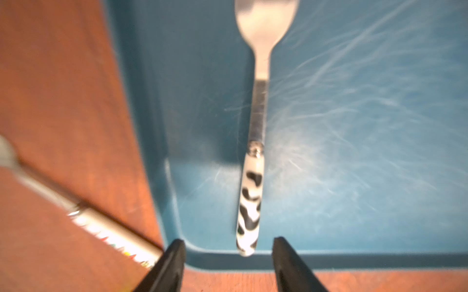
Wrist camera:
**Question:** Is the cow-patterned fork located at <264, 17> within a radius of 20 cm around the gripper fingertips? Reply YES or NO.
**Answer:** YES

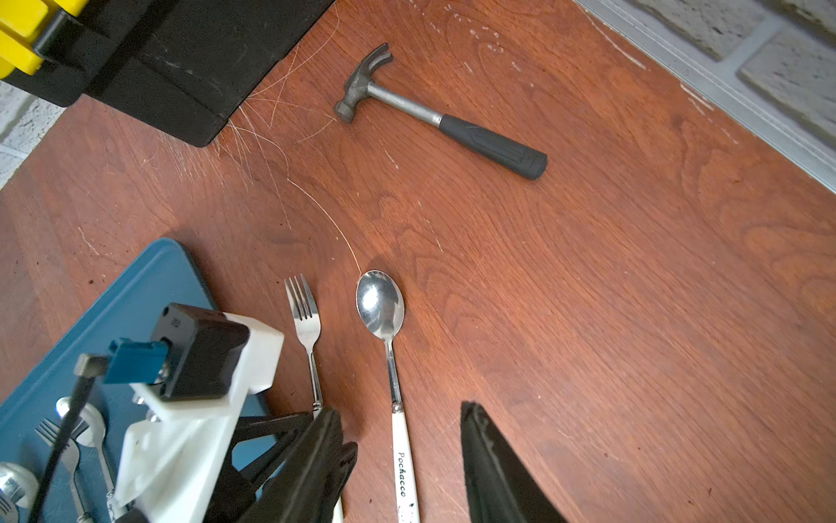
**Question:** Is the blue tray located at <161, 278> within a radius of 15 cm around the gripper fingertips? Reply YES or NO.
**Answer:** NO

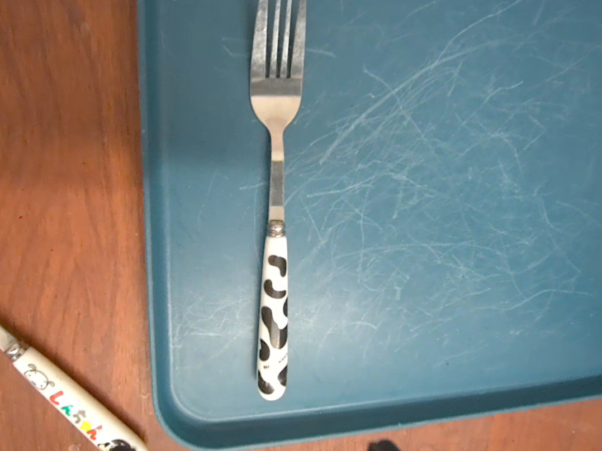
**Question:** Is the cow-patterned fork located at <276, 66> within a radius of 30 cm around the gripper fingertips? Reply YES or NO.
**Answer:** YES

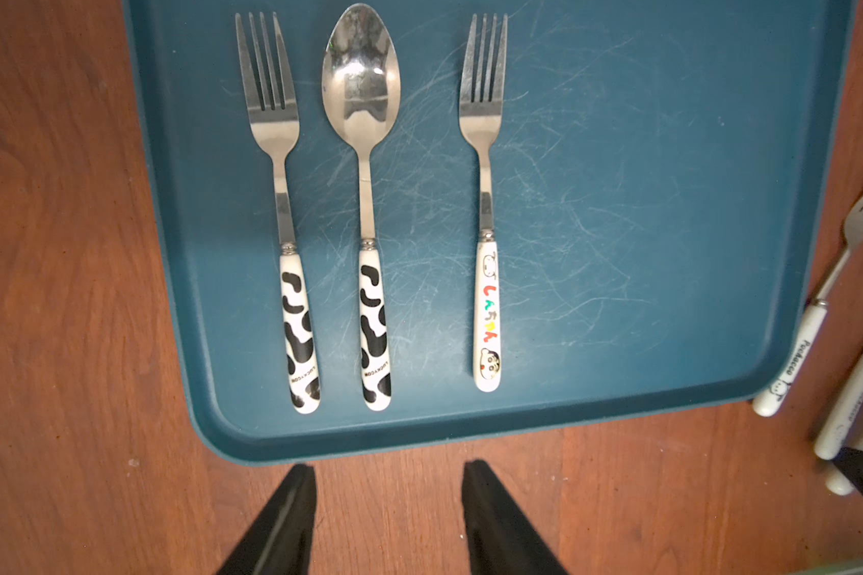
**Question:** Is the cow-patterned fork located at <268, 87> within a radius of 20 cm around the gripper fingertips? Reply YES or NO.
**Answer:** YES

